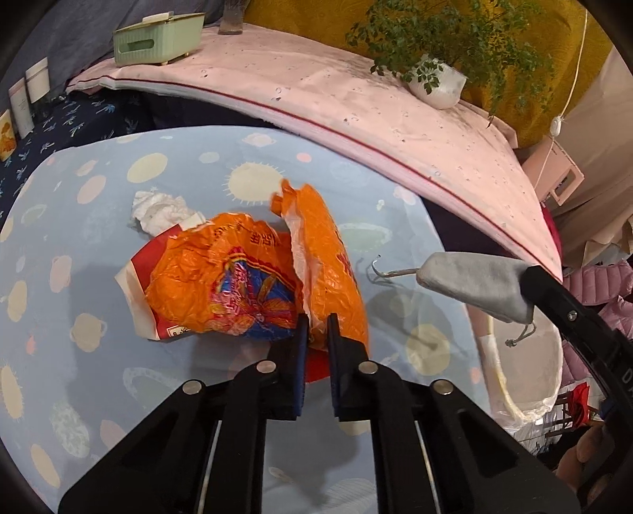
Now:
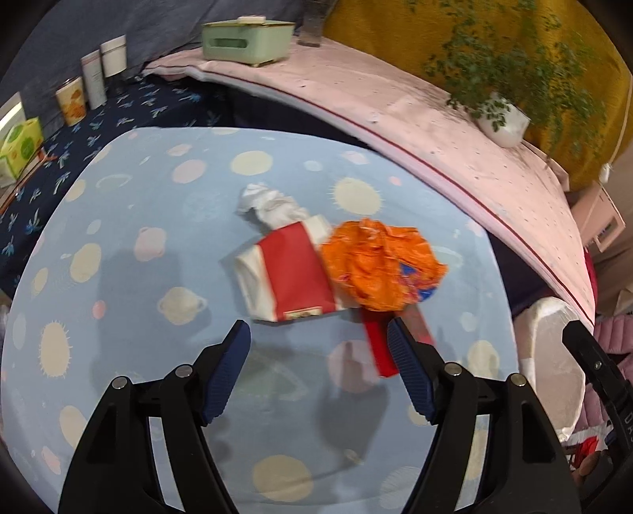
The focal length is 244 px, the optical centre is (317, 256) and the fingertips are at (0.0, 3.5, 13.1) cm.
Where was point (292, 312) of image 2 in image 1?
[173, 328]
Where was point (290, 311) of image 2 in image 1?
[172, 327]
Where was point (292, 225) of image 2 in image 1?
[170, 229]
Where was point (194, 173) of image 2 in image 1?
[95, 191]
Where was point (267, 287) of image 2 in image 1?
[144, 303]
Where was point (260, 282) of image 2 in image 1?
[137, 299]
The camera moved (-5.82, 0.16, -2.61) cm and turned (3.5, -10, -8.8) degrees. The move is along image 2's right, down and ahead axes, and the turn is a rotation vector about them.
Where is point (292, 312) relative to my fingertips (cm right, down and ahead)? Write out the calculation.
In image 1: (173, 328)
Lens distortion: too large to triangulate
Depth by eye ≈ 17.4 cm
Right of the camera = (x − centre x) × depth / focal length = (292 − 317) × 17.4 / 244 = -1.8 cm
Down from the camera = (y − centre y) × depth / focal length = (312 − 256) × 17.4 / 244 = 4.0 cm
Offset = (right, down, depth) − fingertips = (-1.8, 4.0, 17.4) − (0.0, 3.5, 13.1) = (-1.8, 0.5, 4.3) cm
Between the fingers? no
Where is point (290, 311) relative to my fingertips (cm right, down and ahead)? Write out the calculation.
In image 1: (172, 327)
Lens distortion: too large to triangulate
Depth by eye ≈ 17.4 cm
Right of the camera = (x − centre x) × depth / focal length = (290 − 317) × 17.4 / 244 = -1.9 cm
Down from the camera = (y − centre y) × depth / focal length = (311 − 256) × 17.4 / 244 = 3.9 cm
Offset = (right, down, depth) − fingertips = (-1.9, 3.9, 17.4) − (0.0, 3.5, 13.1) = (-1.9, 0.4, 4.3) cm
Between the fingers? no
